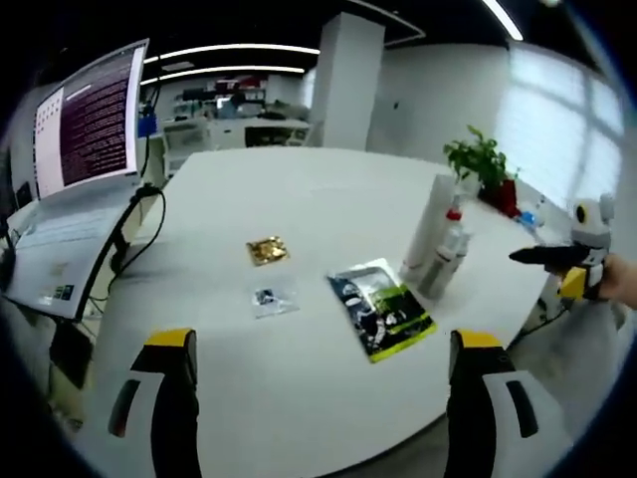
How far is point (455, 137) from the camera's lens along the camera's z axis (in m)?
2.12

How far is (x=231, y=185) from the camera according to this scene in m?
0.57

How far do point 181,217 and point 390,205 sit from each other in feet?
1.83

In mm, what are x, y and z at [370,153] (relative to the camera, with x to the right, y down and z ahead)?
(297, -521, 1217)

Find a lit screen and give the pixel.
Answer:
(85,124)

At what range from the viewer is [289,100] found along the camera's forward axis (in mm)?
4826

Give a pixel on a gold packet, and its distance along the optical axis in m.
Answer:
[265,250], 0.360 m

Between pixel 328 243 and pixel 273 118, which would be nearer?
pixel 328 243

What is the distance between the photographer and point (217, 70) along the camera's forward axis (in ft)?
11.75

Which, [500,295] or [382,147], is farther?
[382,147]

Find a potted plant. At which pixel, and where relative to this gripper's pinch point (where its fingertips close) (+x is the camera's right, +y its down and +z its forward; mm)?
[483,164], offset (773, -401, 628)

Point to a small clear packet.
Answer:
(272,300)

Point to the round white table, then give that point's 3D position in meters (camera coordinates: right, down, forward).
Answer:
(299, 199), at (-0.062, -0.100, 0.543)

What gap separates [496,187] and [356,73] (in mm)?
2531

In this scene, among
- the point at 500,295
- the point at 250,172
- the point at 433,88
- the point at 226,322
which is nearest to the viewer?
the point at 226,322

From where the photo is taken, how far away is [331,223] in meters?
0.46

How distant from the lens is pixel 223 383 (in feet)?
0.55

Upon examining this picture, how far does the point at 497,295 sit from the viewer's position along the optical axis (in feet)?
1.06

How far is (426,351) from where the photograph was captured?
0.754 feet

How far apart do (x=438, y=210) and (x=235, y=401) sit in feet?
1.13

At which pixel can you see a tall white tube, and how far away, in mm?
[430,224], 272 mm

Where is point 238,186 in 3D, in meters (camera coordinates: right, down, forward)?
(-0.248, -0.150, 0.572)

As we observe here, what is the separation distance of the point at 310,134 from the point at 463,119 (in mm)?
1990
